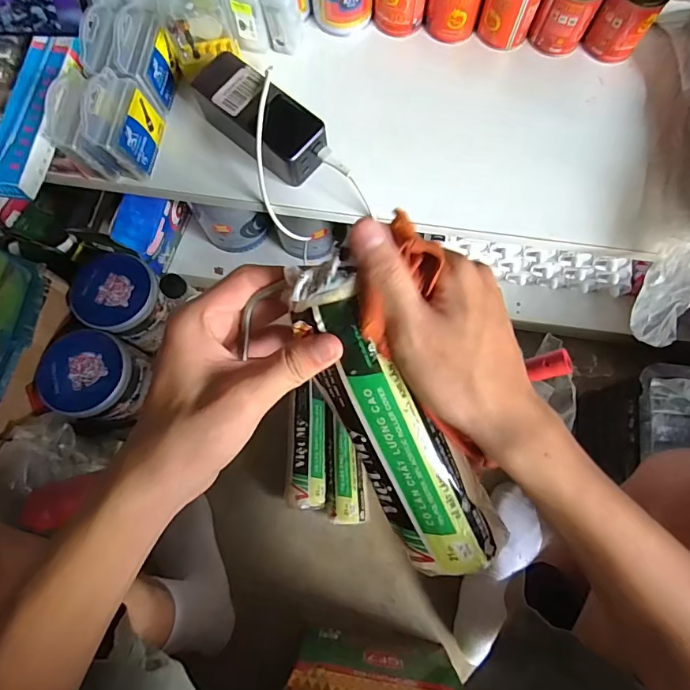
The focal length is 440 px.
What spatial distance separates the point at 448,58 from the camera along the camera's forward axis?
487 mm

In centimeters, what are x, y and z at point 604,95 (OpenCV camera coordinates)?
(27.5, -26.4, 44.8)

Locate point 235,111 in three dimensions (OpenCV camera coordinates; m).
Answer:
(-0.100, -0.215, 0.404)

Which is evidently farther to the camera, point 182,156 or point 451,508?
point 182,156

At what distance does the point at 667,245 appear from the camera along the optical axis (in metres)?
0.401

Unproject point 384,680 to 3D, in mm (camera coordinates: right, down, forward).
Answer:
(44, 371, 507)

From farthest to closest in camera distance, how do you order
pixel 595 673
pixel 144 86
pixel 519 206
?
pixel 519 206
pixel 144 86
pixel 595 673

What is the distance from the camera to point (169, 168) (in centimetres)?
45.6

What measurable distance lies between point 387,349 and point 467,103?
0.409 meters

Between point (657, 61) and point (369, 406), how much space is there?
518 millimetres

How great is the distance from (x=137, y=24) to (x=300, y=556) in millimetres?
690

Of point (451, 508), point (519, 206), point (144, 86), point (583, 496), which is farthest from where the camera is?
point (519, 206)

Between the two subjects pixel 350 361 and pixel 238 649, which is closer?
pixel 350 361

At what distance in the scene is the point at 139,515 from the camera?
22.5 centimetres

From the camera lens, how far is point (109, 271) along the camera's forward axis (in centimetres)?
63.8

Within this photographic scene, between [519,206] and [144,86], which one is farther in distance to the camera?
[519,206]

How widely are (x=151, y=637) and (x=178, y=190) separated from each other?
45.4 centimetres

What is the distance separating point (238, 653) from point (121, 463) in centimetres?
55.2

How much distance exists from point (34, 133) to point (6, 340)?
26.9cm

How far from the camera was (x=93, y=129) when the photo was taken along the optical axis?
15.43 inches

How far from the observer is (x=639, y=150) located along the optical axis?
1.418 feet

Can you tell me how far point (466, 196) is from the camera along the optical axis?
52.3 centimetres

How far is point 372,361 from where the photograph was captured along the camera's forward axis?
9.31 inches
